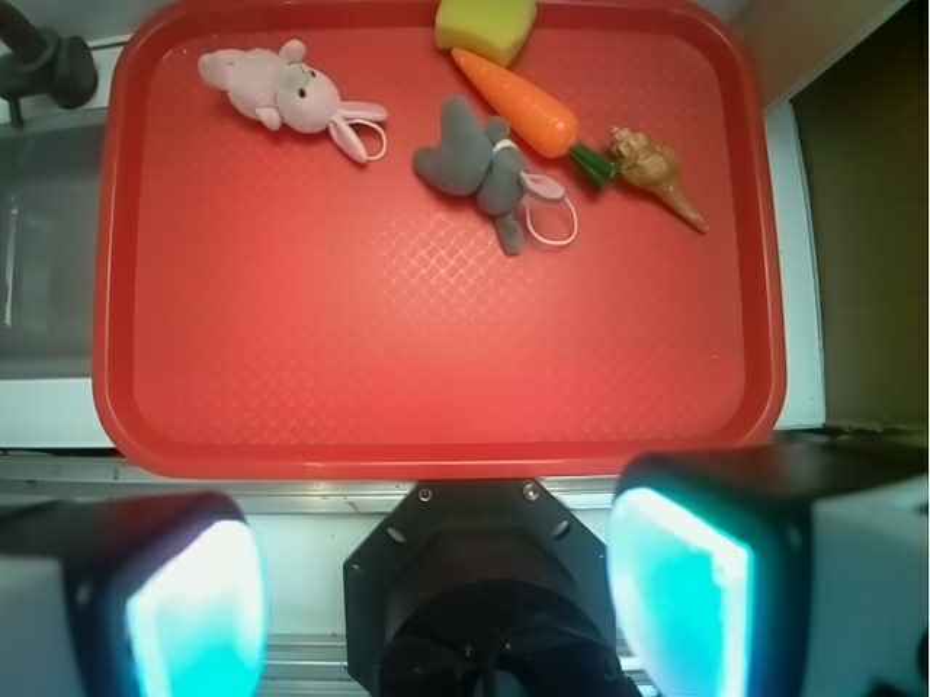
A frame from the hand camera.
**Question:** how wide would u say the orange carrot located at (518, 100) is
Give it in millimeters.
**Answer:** approx. 25 mm

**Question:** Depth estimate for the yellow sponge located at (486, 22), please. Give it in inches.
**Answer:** approx. 10.5 in

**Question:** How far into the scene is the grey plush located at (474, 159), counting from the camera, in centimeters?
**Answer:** approx. 25.1 cm

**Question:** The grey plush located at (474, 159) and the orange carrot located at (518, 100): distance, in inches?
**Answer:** approx. 2.1 in

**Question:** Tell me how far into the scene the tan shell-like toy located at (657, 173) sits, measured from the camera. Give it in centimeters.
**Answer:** approx. 27.0 cm

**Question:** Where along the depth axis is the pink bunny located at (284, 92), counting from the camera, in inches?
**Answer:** approx. 10.1 in

